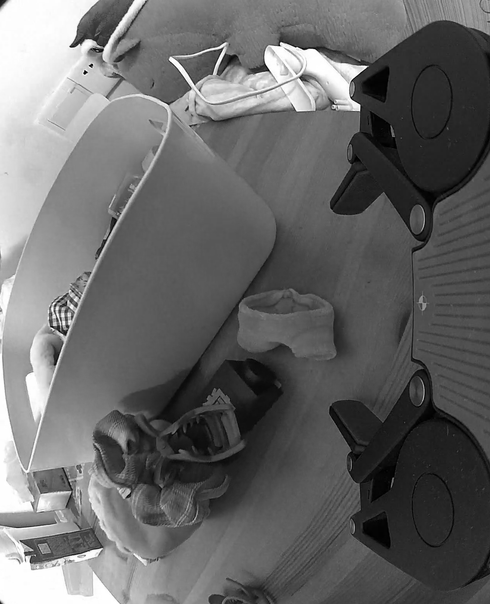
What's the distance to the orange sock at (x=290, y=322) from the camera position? 153 millimetres.
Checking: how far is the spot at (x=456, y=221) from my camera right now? 42 millimetres.
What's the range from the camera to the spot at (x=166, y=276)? 141 millimetres.
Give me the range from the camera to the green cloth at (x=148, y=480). 134 millimetres.
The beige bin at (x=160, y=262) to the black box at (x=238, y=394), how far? 84 millimetres.
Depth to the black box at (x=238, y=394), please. 160 millimetres.
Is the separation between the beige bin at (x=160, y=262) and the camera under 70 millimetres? No.
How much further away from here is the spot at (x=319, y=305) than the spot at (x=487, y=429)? 132 millimetres.
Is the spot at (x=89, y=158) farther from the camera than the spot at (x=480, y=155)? Yes.
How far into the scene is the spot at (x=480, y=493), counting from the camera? 29 millimetres.
